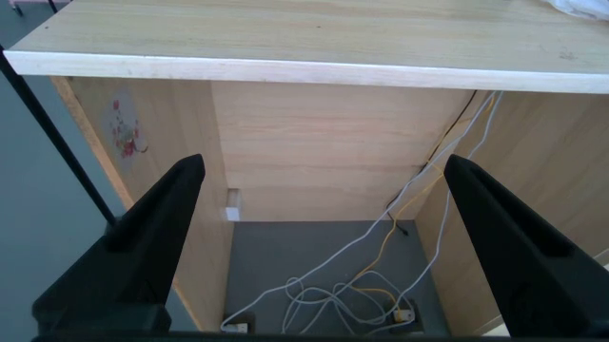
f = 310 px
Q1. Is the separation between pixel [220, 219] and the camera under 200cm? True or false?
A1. true

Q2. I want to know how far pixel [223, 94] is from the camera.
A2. 79.0cm

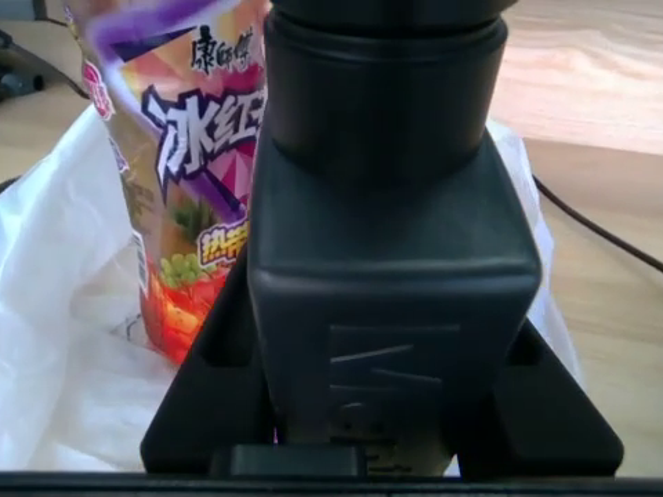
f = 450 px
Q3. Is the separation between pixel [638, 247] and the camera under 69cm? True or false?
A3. true

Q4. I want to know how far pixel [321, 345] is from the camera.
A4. 6.3cm

